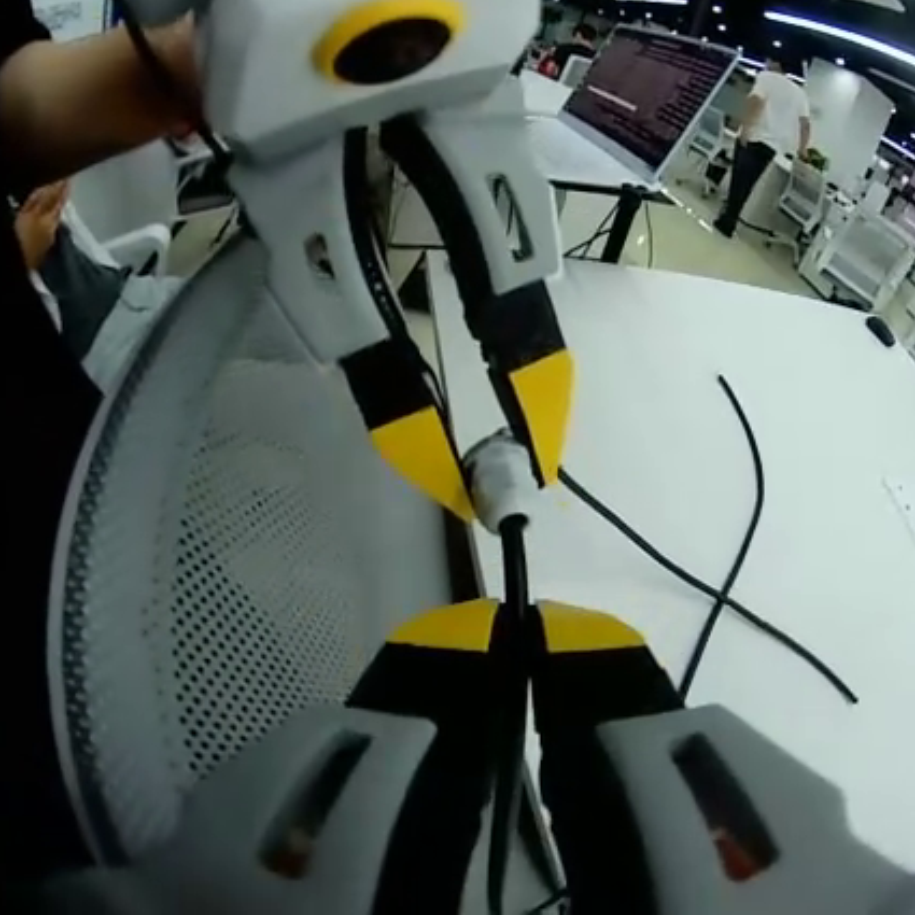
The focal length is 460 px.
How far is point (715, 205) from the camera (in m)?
4.090
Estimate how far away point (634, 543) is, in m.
0.355
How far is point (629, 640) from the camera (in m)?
0.088
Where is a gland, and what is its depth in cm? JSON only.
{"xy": [494, 468], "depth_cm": 14.1}
